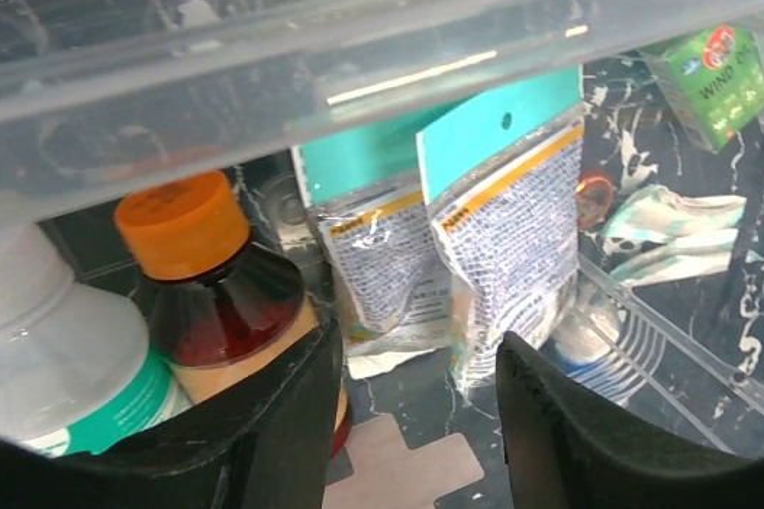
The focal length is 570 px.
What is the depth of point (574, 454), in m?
0.071
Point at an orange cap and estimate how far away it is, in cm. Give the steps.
Pixel: (187, 225)
Edge pixels: (131, 250), (235, 202)
Span in pixels = √((235 − 131)² + (250 − 202)²) = 115 px
Real span ≈ 2.7 cm
Distance = focal length × real span ÷ span in pixels = 570 × 2.7 ÷ 115 = 13.4 cm
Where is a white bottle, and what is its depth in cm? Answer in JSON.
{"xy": [67, 377], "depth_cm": 13.5}
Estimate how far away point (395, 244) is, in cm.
16.5
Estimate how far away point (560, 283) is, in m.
0.192
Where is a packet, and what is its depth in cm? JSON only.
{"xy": [499, 181], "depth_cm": 16.3}
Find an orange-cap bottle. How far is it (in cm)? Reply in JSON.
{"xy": [228, 308], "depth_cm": 14.7}
